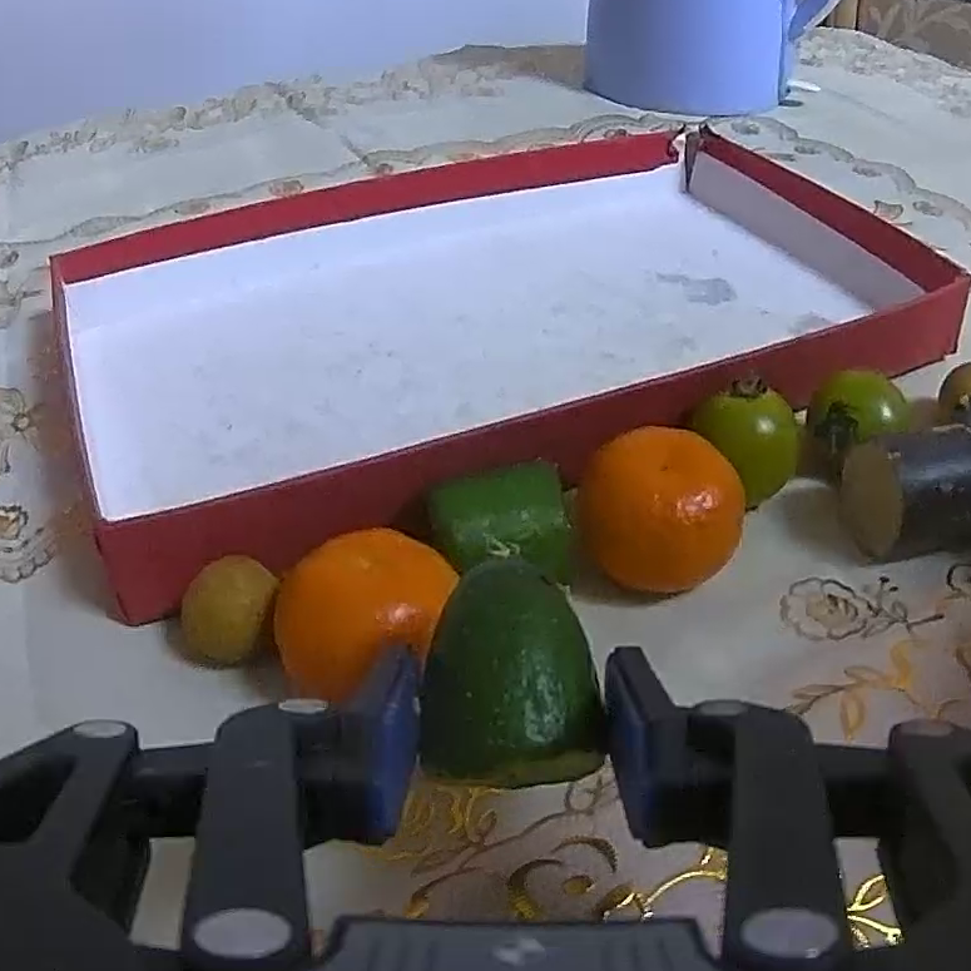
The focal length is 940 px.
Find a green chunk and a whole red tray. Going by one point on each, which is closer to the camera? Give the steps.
Green chunk: at (503, 518), depth ≈ 22.3 cm
Whole red tray: at (910, 317), depth ≈ 30.8 cm
Compare the depths: 22.3 < 30.8
Answer: green chunk
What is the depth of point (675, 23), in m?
0.586
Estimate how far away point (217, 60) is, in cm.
114.4
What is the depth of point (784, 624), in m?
0.228
